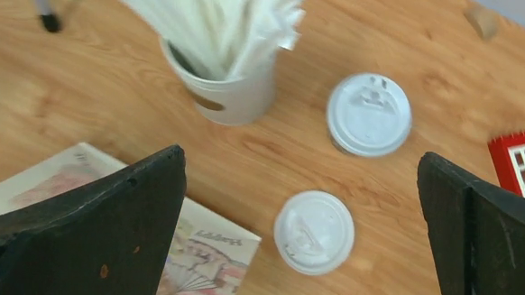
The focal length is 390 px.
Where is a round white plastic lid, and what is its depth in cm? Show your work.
Pixel: (313, 229)
Opposite edges: (293, 268), (335, 198)
Size in the image = sqrt((335 - 293)^2 + (268 - 198)^2) = 82 px
Actual size: about 9.2 cm
Distance from the camera = focal length * actual size / size in the image = 390 * 9.2 / 82 = 43.8 cm
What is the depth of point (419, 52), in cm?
54.4
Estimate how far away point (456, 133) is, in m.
0.517
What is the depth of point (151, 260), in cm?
11.8
